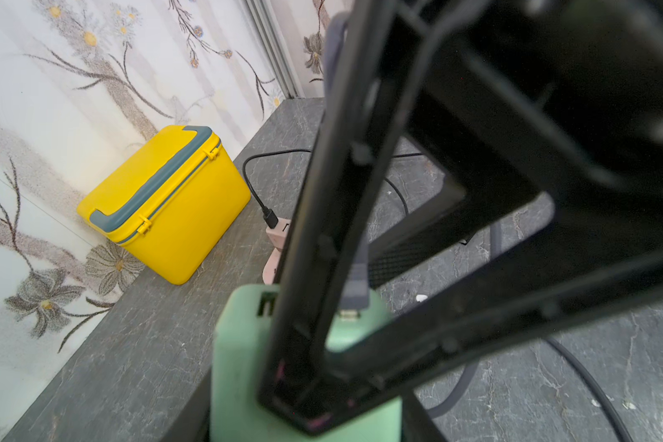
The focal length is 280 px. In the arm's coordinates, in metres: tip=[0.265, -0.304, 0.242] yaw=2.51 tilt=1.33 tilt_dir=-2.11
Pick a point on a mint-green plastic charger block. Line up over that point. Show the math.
Mint-green plastic charger block: at (245, 428)
Where the gripper would land: (300, 354)
Error right in the picture ≈ -0.001 m
Error up in the picture ≈ -0.024 m
Picture right, in the arm's axes = (cos(yaw), sin(yaw)) = (cos(2.51), sin(2.51)) = (-0.807, 0.590)
Picture up, in the arm's axes = (-sin(yaw), cos(yaw)) = (-0.590, -0.807)
Move = error right × picture right + error up × picture up = -0.001 × (-0.807, 0.590) + (-0.024) × (-0.590, -0.807) = (0.015, 0.019) m
Target = tip + move = (0.265, -0.304) + (0.015, 0.019) = (0.280, -0.285) m
Length of the move = √(0.015² + 0.019²) = 0.024 m
Lined up before the move (within 0.02 m)? 0.024 ≥ 0.02, so no
